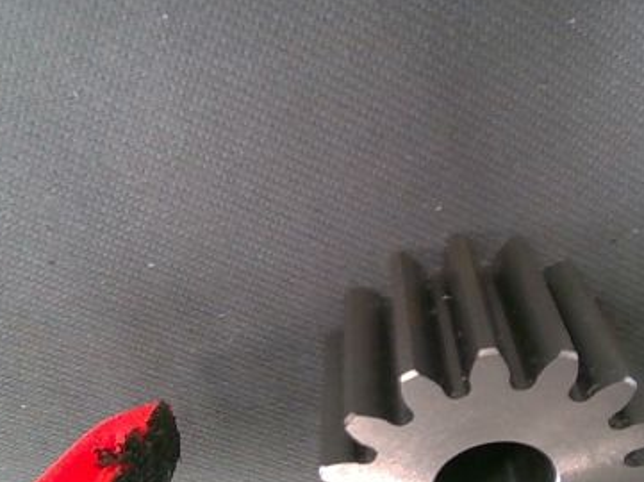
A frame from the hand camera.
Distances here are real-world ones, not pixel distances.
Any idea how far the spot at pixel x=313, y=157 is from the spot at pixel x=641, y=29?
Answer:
41 millimeters
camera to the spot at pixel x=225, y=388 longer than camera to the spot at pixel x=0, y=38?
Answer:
Yep
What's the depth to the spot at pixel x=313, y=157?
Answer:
86 millimeters
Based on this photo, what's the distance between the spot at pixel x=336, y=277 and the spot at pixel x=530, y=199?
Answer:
28 millimeters
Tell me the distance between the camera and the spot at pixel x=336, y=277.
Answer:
94 millimeters
